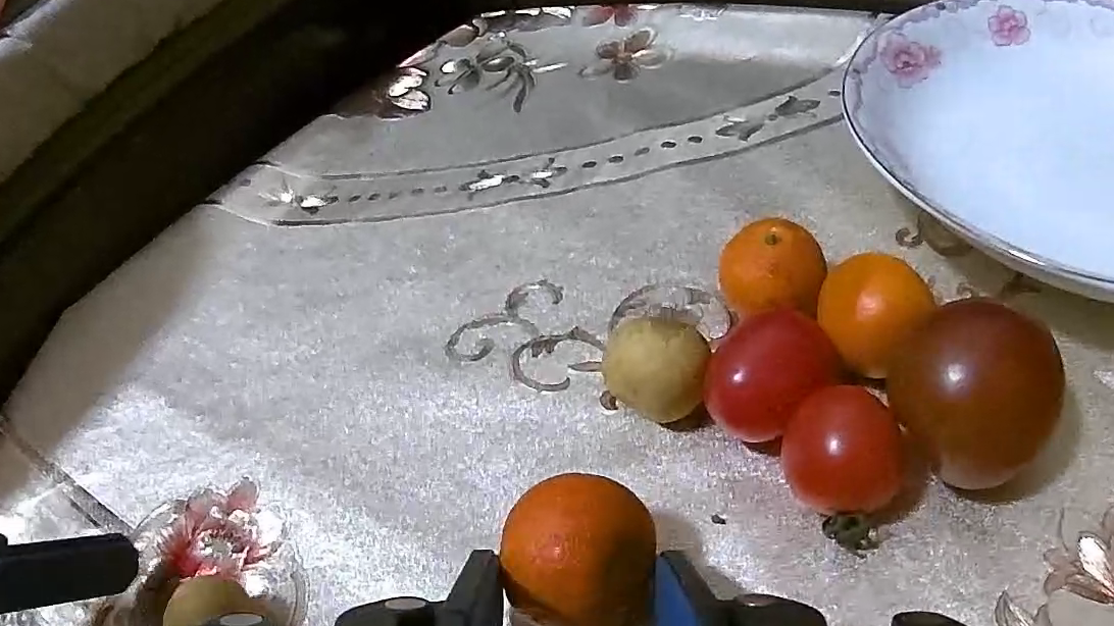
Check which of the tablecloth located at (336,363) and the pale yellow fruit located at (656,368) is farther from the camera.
The tablecloth.
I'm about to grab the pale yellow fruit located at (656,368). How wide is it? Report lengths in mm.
27 millimetres.
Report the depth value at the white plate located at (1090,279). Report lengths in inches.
5.8 inches.
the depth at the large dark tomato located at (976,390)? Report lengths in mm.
142 millimetres.
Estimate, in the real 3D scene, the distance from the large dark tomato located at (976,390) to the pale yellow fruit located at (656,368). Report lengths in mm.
79 millimetres.
